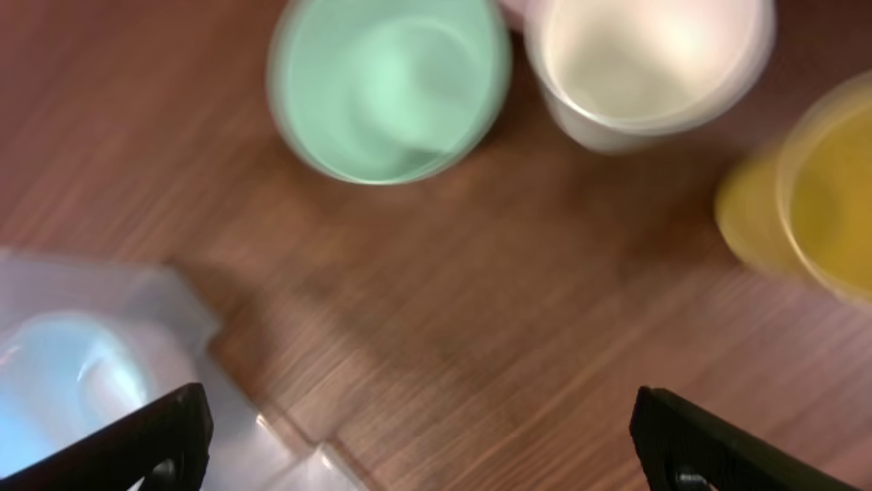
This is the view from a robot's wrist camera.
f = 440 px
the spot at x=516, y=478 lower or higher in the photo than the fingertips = lower
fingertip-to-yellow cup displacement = 187 millimeters right, then 4 millimeters up, then 138 millimeters forward
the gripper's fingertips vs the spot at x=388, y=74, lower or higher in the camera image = lower
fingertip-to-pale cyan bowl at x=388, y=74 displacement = 28 millimeters left, then 53 millimeters up, then 218 millimeters forward
